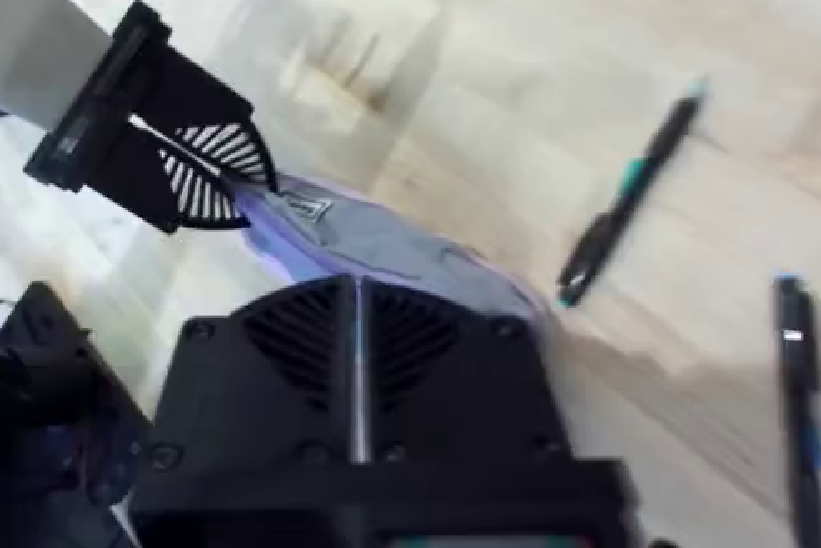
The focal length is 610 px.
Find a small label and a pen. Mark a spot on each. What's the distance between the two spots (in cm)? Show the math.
Small label: pixel (310, 207), depth ≈ 36.1 cm
Pen: pixel (592, 254), depth ≈ 33.7 cm
Offset across the image ≈ 15.9 cm
Depth offset = 36.1 − 33.7 = 2.4 cm
Straight-line distance = √(offset across the image² + depth offset²) = √(15.9² + 2.4²) = 16.1 cm
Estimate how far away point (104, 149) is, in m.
0.305
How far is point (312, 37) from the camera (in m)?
0.460
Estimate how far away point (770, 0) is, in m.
0.326
